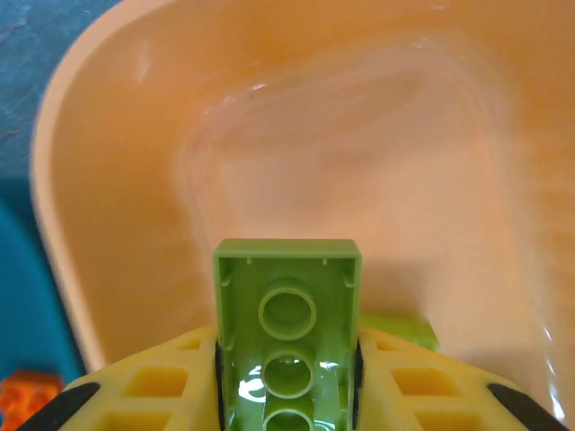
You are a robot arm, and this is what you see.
Prompt: Between the light green brick at pixel [287, 310] and pixel [559, 275], which is further from where the shot was taken? Format: JSON
Response: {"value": "pixel [559, 275]"}

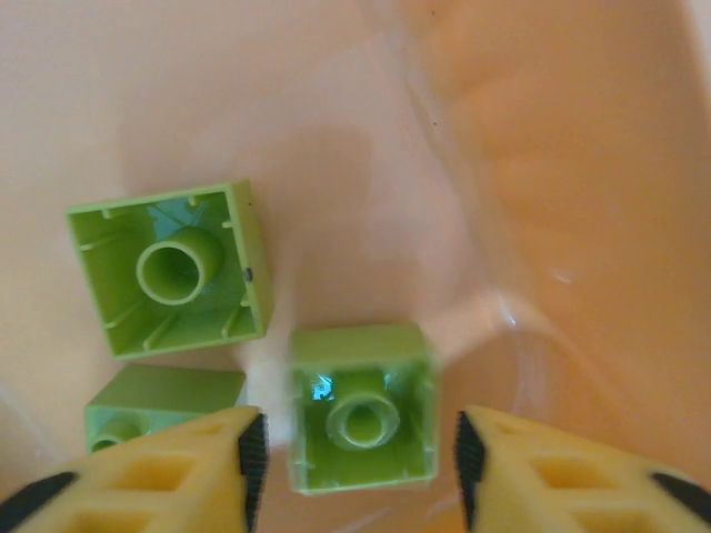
Prompt: Between pixel [386, 120] and pixel [691, 490], which is further from where the shot was taken? Format: JSON
Response: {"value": "pixel [386, 120]"}

